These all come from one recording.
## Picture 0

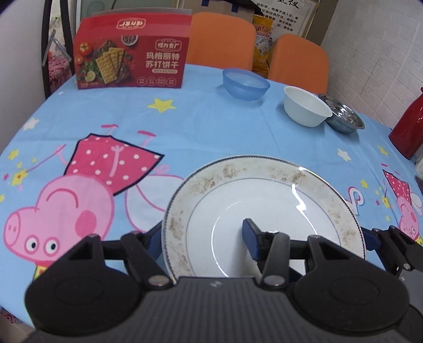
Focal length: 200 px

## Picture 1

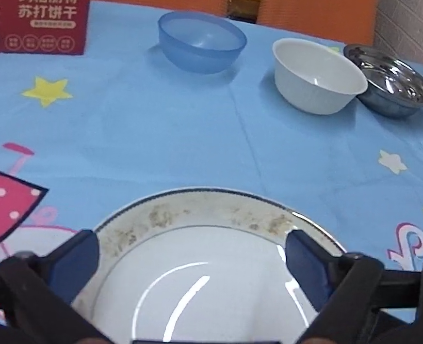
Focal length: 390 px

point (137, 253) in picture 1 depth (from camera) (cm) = 20.8
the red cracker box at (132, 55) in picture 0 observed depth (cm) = 28.5
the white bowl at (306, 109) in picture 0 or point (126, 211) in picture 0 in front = point (126, 211) in picture 0
